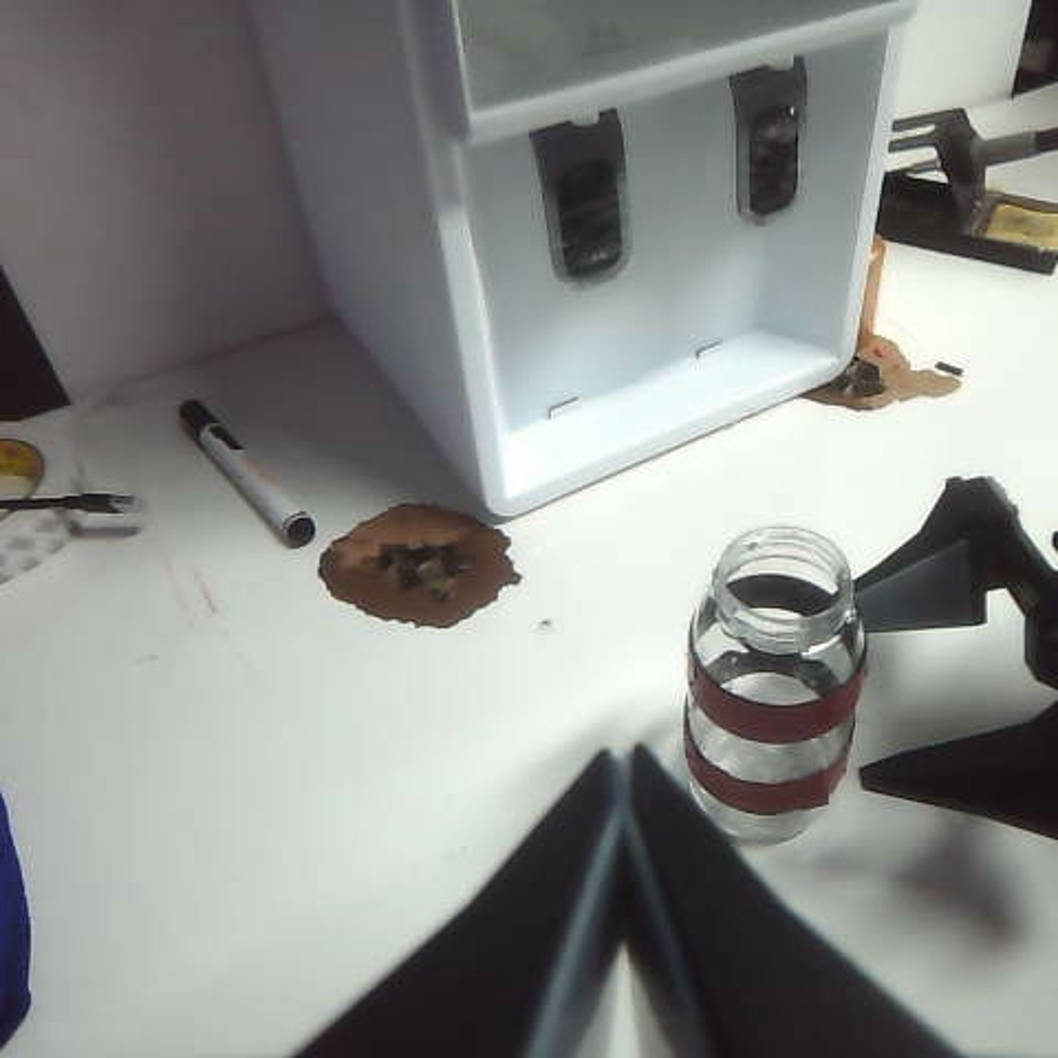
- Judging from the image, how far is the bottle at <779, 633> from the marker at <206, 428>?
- approximately 42.3 cm
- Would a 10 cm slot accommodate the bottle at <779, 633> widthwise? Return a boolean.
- true
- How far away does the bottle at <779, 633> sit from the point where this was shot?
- approximately 32.3 cm
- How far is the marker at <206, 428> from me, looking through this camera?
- approximately 60.5 cm
